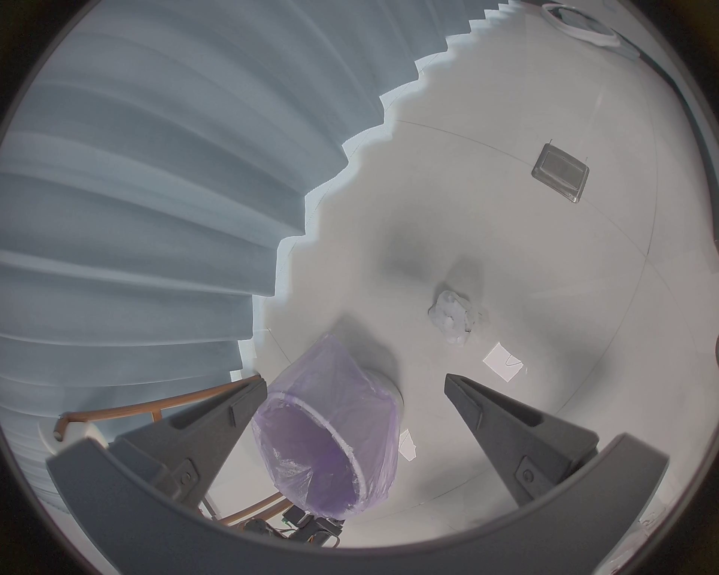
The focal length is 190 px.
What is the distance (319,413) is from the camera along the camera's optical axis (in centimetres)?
21.0

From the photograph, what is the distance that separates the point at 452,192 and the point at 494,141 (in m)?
0.166

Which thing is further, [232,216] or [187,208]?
[232,216]

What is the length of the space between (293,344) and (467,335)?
1.547 ft

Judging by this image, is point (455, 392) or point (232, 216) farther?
point (232, 216)

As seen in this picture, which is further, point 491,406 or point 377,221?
point 377,221

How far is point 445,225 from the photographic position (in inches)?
14.55

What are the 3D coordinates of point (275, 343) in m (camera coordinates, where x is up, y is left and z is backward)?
(-0.182, 0.274, -0.595)

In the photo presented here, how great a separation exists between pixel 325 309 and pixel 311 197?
13.30 inches

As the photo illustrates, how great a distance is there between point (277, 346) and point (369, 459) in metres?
0.482

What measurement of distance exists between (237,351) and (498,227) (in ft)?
2.934

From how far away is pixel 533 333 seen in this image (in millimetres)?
273

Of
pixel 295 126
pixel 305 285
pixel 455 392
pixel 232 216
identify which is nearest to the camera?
pixel 455 392

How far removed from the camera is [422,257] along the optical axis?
393 mm

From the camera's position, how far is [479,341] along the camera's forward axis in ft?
1.067

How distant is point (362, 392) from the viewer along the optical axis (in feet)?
0.865

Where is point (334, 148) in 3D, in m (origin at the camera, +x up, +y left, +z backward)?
(0.340, 0.059, -0.411)

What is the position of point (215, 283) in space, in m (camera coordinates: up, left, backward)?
(0.011, 0.346, -0.402)

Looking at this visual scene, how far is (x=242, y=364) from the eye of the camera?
656 mm

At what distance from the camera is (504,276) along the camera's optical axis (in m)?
0.310

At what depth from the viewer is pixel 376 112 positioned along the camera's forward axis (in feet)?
1.306

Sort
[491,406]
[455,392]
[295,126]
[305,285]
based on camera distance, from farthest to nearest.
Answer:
[305,285] → [295,126] → [455,392] → [491,406]

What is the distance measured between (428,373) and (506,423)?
0.362 meters
